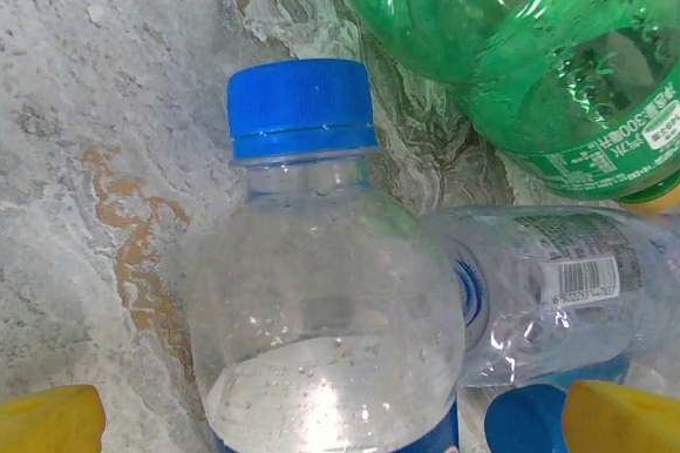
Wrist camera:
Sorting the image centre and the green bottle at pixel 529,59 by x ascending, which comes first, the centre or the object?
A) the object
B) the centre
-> B)
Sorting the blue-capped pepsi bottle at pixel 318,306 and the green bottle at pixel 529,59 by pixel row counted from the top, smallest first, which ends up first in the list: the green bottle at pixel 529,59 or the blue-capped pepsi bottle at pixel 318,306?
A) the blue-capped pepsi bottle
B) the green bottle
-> B)
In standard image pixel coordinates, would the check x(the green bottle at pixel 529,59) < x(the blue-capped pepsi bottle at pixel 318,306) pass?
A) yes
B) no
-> B)
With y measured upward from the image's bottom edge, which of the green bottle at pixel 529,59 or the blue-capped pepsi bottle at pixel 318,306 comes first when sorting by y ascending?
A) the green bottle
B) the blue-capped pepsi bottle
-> B)
